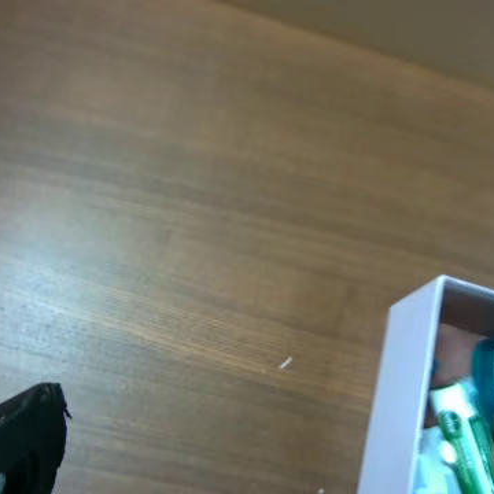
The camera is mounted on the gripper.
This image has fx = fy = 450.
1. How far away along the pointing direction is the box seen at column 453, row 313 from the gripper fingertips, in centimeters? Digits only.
23.6
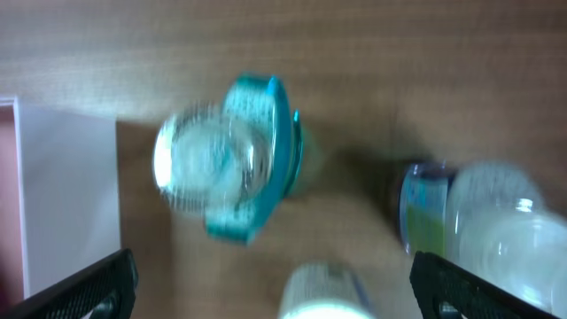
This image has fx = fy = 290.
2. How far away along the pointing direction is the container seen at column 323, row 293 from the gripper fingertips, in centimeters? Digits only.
6.6
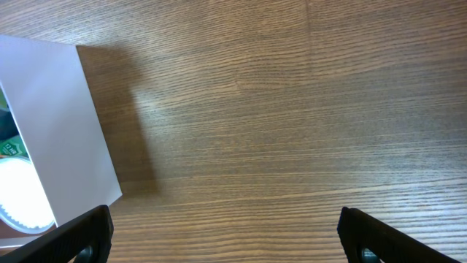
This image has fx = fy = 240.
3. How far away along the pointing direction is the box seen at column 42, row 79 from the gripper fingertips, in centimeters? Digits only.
14.7
